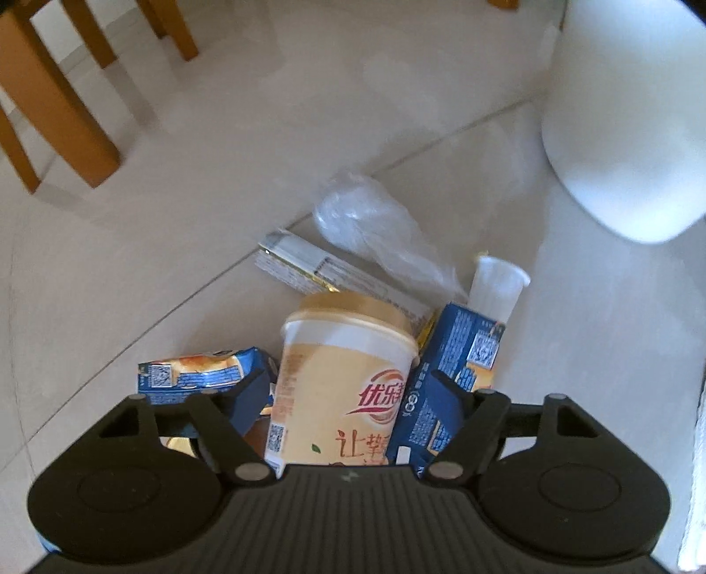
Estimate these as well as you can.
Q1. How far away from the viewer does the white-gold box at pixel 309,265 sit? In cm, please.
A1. 25.6 cm.

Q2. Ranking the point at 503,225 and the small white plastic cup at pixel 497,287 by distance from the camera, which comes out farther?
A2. The point at 503,225.

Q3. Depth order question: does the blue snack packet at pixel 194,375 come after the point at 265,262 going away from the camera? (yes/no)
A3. No.

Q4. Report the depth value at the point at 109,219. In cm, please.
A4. 32.5 cm.

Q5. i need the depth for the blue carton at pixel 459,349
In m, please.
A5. 0.186 m.

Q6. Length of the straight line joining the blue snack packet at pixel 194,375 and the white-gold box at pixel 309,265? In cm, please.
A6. 12.2 cm.

